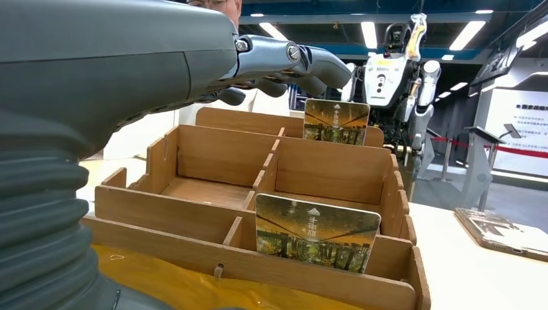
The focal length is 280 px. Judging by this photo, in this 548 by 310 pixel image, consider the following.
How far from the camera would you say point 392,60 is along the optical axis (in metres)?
2.136

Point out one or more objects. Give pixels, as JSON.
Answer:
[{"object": "wooden box", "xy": [193, 213]}]

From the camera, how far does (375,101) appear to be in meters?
2.218
